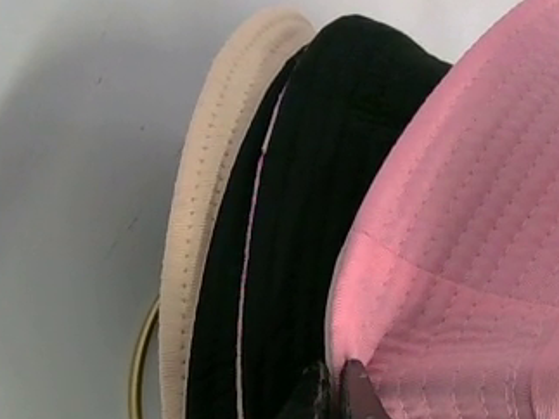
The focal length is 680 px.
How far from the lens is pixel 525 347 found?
16.5 cm

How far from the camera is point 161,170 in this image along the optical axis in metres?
0.307

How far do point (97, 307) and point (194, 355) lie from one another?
124mm

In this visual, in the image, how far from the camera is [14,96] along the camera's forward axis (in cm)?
26.4

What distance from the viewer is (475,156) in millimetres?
180

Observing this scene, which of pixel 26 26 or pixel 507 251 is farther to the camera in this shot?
pixel 26 26

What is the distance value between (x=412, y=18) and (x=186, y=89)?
22.6 centimetres

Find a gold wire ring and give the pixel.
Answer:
[134, 392]

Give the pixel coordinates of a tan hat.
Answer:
[212,167]

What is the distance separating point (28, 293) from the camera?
0.251 metres

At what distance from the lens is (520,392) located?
155mm

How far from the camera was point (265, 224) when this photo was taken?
17.3 centimetres

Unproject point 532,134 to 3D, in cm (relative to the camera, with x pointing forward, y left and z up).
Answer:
(18.7, -7.0, 2.1)

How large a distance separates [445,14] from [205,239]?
41.5 cm

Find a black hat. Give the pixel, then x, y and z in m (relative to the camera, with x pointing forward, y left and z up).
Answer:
(282, 238), at (0.174, 0.000, -0.007)

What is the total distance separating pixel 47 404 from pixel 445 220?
6.27 inches

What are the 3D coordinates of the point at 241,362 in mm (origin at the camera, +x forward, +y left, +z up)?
(158, 9, -36)

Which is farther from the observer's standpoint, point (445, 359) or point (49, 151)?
point (49, 151)

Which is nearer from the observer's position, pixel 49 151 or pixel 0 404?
pixel 0 404

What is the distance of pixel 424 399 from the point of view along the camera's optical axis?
0.157 m
